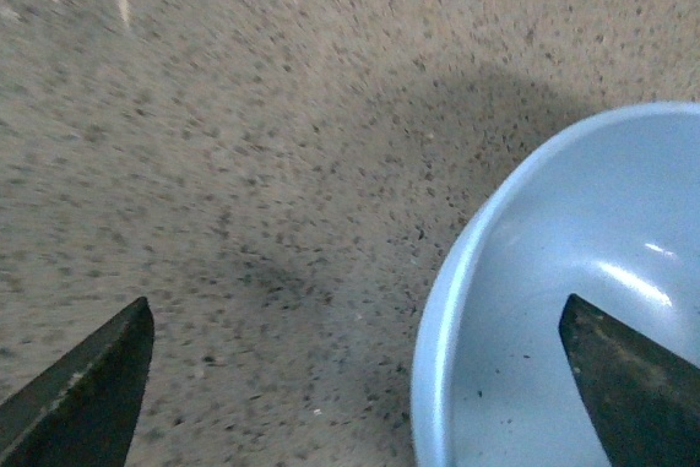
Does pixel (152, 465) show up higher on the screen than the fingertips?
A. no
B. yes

A. no

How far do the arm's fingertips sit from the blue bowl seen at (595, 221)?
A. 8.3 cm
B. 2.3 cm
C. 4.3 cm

A. 8.3 cm

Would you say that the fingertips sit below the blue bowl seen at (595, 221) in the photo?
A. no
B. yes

B. yes

